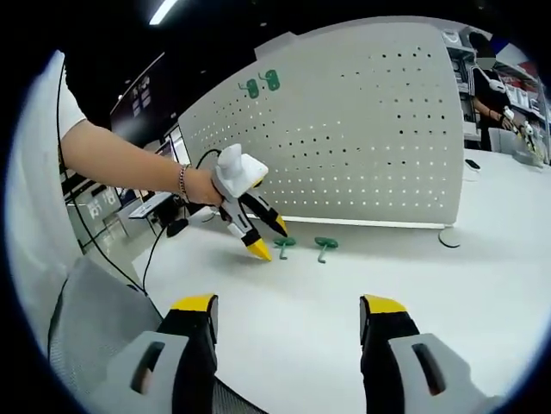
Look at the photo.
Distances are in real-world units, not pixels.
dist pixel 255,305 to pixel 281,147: 12 in
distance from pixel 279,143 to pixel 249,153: 4 in
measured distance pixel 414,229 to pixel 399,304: 11 in
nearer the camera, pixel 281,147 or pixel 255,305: Pixel 255,305
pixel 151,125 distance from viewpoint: 23 in
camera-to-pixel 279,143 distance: 14 in
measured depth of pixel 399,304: 3 in
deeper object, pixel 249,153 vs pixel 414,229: Pixel 249,153
